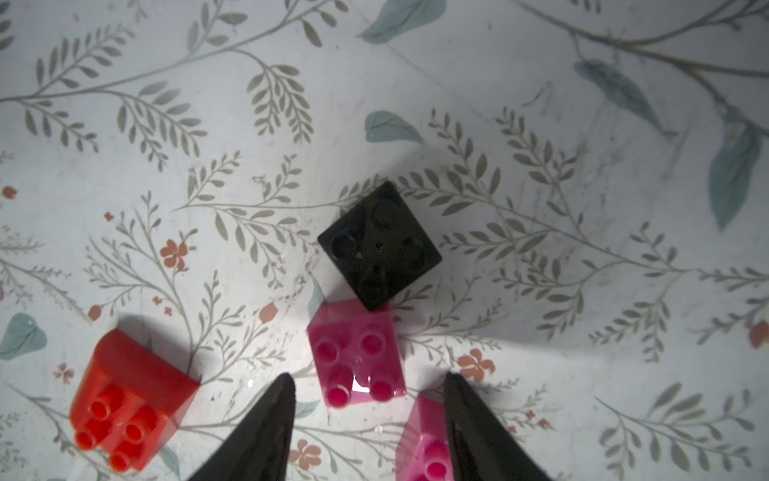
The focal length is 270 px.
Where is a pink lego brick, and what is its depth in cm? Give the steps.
Pixel: (353, 341)
Edge pixels: (314, 359), (397, 345)
Span in the image = sqrt((397 - 314)**2 + (359 - 345)**2) = 84 px
Physical span ~ 3.0 cm
Depth = focal length * physical span / span in the image = 270 * 3.0 / 84 = 9.6 cm
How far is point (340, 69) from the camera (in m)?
0.10
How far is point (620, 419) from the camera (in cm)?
11.5
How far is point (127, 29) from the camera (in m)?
0.11
